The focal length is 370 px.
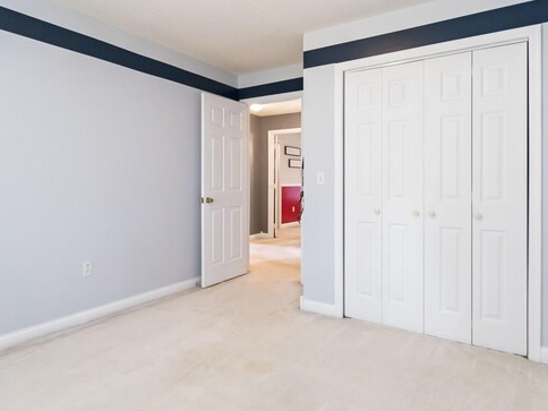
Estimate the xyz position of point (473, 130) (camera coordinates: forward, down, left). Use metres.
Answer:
(2.57, -0.50, -1.33)

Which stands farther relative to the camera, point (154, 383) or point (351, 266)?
point (351, 266)

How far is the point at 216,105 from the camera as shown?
3986 mm

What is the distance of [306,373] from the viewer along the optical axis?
2171 mm

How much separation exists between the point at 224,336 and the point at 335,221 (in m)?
1.26

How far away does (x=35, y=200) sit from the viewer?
98.8 inches

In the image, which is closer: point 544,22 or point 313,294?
point 544,22

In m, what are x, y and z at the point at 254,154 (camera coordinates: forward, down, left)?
(7.34, -1.01, 0.40)

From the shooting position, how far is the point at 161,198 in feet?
11.6

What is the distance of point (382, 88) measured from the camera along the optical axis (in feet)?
9.51

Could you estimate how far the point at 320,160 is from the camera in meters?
3.17

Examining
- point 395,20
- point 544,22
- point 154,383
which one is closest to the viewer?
point 154,383

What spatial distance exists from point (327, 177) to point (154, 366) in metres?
1.91

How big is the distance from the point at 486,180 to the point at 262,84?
266 cm

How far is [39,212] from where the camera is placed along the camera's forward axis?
253cm

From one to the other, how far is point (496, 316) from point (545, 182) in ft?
2.95

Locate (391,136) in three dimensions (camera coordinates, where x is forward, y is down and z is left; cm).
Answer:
(287, -52, -88)

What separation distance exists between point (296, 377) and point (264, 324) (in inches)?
32.1

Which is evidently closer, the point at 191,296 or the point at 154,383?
the point at 154,383

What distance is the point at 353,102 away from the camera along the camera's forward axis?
9.89 feet

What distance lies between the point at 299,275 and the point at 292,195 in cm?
475

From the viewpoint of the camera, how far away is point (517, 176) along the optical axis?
2.45 metres

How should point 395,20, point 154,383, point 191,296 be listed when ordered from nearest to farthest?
point 154,383 → point 395,20 → point 191,296
